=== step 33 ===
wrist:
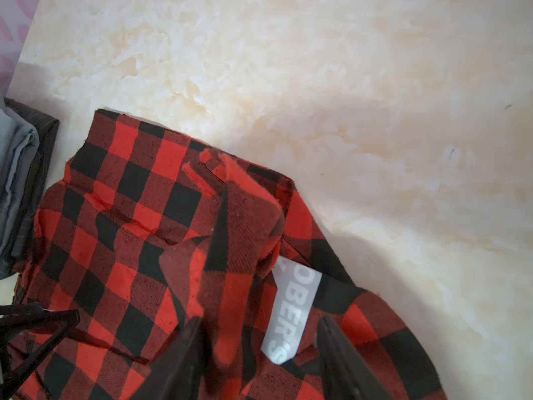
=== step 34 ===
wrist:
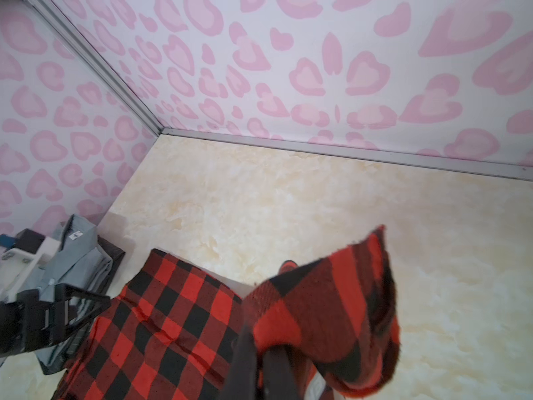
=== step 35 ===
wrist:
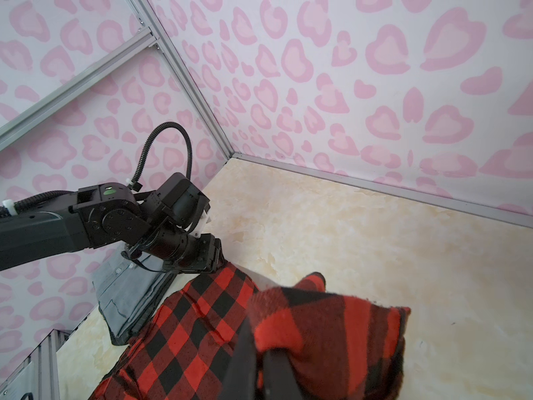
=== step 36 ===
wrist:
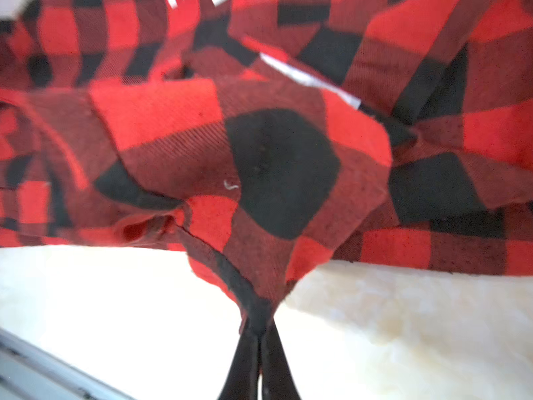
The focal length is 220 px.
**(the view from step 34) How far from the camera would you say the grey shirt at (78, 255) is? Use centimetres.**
Roughly 46.0 cm.

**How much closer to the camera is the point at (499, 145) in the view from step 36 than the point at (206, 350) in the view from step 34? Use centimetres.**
20.6 cm.

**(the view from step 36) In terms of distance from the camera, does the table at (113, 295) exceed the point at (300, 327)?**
Yep.

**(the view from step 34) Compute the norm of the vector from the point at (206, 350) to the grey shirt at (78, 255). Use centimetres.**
Roughly 35.0 cm.

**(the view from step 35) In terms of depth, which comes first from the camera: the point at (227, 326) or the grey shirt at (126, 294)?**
The point at (227, 326).

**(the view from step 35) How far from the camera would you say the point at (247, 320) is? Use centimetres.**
Roughly 8.7 cm.

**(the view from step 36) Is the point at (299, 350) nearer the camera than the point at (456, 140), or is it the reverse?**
The point at (456, 140).

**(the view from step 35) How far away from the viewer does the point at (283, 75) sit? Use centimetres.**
Roughly 46.2 cm.

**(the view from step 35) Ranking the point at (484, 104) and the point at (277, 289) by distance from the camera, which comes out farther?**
The point at (484, 104).

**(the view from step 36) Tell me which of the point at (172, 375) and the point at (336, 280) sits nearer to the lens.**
The point at (336, 280).

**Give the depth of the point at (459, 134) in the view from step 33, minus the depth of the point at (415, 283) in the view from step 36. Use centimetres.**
3.8 cm.

